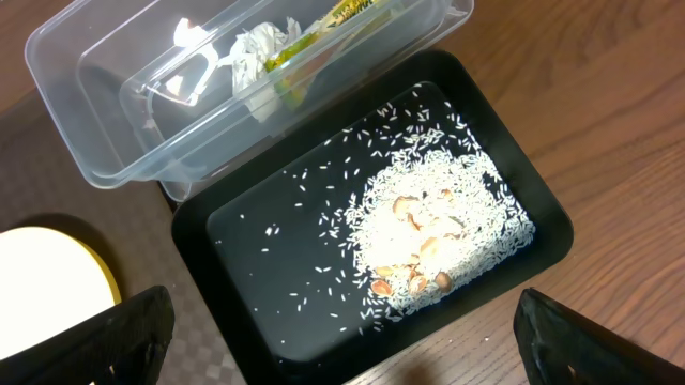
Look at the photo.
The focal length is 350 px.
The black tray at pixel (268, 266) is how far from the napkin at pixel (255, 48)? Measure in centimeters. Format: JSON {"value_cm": 19.1}
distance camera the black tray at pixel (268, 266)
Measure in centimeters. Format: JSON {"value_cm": 31.1}
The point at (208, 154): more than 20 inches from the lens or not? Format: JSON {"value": false}
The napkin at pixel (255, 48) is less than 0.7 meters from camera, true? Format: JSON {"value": true}
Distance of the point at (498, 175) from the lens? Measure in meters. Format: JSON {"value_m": 0.290}
